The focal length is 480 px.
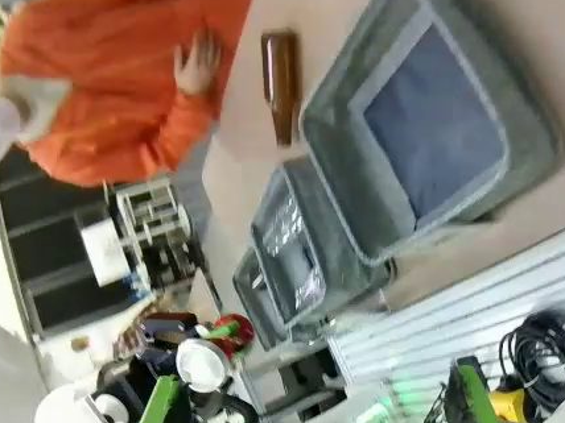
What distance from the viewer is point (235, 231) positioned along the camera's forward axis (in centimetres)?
130.8

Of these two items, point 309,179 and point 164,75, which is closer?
point 309,179

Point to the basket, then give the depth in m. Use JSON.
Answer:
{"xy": [437, 128], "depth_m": 0.513}

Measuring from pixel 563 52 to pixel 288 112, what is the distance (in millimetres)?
502

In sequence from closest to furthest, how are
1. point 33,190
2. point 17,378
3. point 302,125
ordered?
point 302,125 < point 17,378 < point 33,190

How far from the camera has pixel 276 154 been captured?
0.934 meters

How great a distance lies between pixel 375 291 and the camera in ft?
2.346

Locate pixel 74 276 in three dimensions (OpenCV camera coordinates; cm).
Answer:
(-272.1, 79.7, 582.1)

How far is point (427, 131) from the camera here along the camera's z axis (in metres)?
0.530

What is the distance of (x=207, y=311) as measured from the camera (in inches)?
104.72

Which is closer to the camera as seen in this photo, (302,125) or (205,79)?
(302,125)

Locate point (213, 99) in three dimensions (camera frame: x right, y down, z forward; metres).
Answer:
(-0.165, -0.267, 1.111)

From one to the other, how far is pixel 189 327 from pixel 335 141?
318 mm

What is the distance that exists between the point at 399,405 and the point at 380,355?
131 mm

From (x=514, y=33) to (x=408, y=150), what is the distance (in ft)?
0.686

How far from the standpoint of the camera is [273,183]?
78.2 cm

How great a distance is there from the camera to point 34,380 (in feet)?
15.934

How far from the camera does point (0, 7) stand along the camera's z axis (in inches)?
48.35
